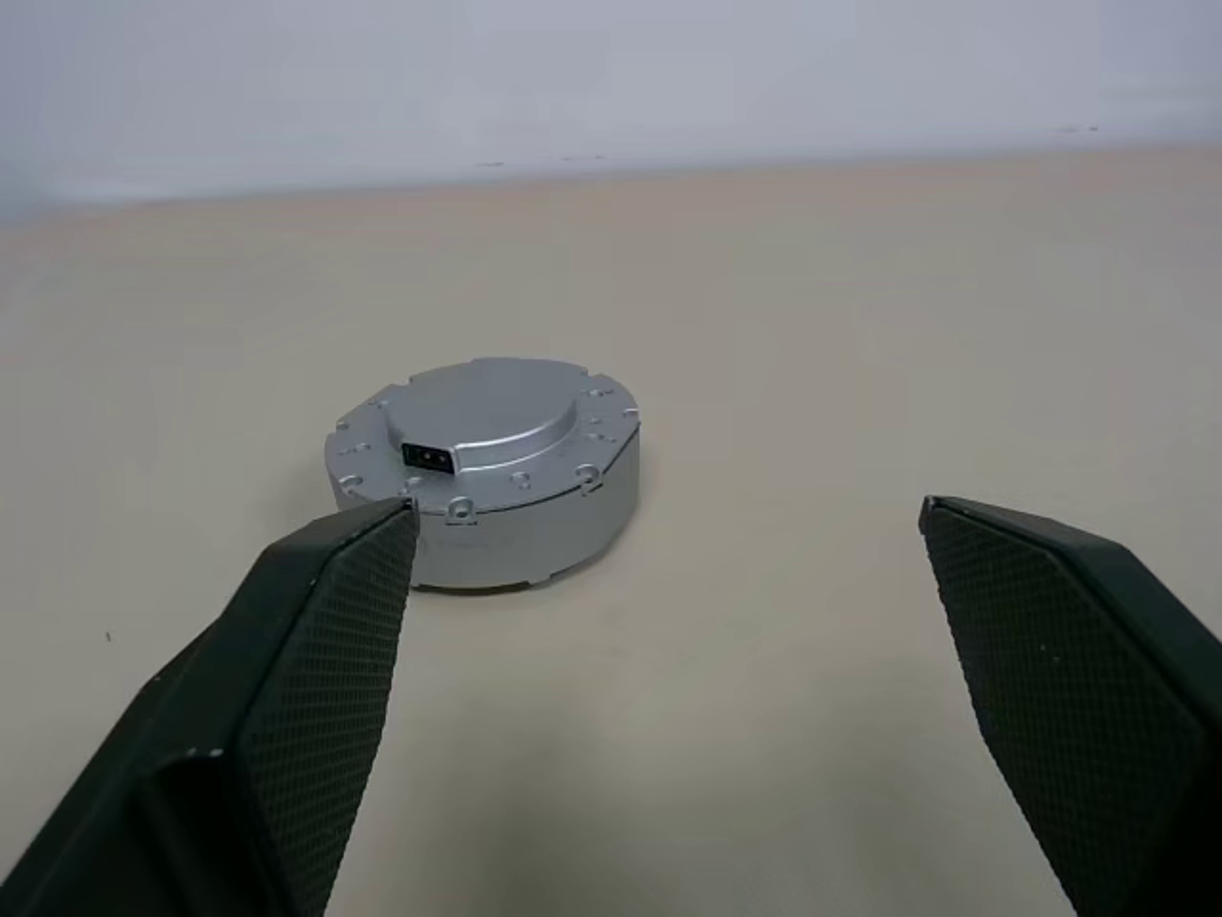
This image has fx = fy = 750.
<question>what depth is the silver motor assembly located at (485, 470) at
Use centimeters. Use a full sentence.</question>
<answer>The silver motor assembly located at (485, 470) lies at roughly 20.0 centimeters from the camera.</answer>
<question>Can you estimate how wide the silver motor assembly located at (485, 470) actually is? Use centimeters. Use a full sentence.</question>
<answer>The span of the silver motor assembly located at (485, 470) from edge to edge is 8.6 centimeters.</answer>
